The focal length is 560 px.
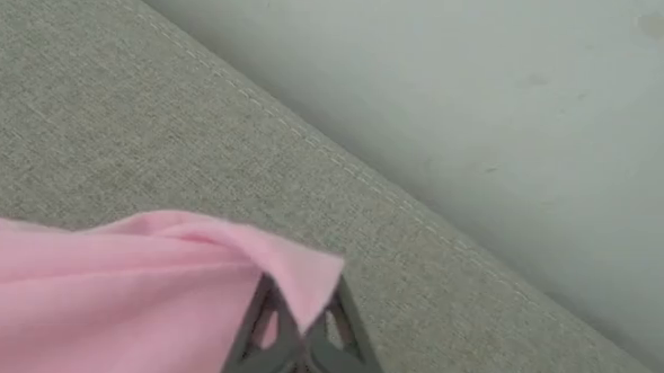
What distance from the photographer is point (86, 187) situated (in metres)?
0.183

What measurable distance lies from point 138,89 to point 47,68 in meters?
0.033

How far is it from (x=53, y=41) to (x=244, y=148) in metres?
0.085

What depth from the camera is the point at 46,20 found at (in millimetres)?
213

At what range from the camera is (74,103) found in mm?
198

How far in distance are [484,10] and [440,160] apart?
0.308 feet

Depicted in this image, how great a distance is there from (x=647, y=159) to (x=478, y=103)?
0.069m

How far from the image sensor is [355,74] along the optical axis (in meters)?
0.280

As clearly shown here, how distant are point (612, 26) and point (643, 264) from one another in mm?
125

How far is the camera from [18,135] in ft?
0.607

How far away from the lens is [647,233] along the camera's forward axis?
0.248m

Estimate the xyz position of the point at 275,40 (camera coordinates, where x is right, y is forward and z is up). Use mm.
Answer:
(-30, 295, 77)

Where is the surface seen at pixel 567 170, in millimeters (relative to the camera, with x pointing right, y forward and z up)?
(101, 247, 7)

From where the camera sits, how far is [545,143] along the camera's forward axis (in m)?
0.244

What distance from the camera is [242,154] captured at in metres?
0.206

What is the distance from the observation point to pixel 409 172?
31.2 cm

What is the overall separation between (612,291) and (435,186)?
0.103 m

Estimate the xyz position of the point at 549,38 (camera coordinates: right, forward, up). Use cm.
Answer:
(7.8, 20.6, 5.3)
